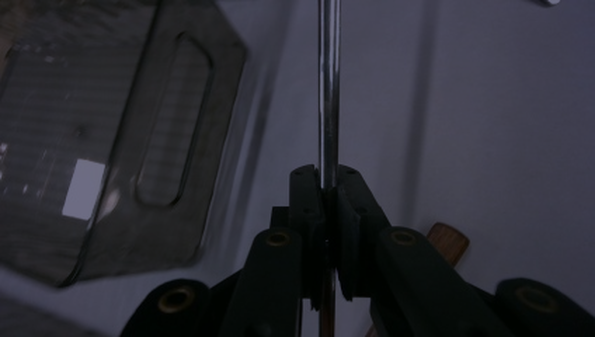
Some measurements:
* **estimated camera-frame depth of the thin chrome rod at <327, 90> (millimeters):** 84
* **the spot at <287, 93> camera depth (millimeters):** 187
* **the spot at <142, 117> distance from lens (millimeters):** 126
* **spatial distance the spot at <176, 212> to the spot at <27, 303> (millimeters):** 156
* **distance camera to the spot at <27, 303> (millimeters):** 211
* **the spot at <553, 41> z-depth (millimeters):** 148
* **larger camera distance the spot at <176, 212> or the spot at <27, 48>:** spot at <27, 48>
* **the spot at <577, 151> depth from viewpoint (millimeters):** 135
